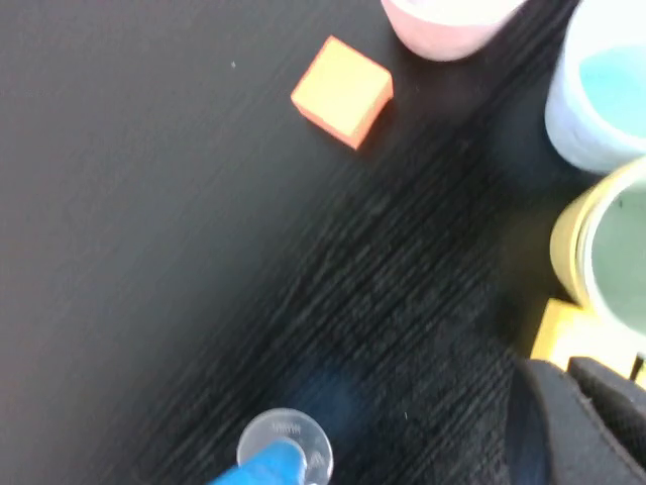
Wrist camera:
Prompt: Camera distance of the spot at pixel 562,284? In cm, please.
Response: around 30.7 centimetres

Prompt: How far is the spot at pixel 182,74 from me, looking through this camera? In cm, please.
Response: around 36.9 centimetres

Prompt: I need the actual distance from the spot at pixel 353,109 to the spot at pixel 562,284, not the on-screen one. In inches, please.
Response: around 5.3 inches

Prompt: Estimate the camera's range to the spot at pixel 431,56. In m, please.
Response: around 0.324 metres

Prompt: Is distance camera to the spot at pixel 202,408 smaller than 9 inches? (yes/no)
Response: no

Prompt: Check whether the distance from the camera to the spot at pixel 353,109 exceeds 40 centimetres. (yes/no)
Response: no

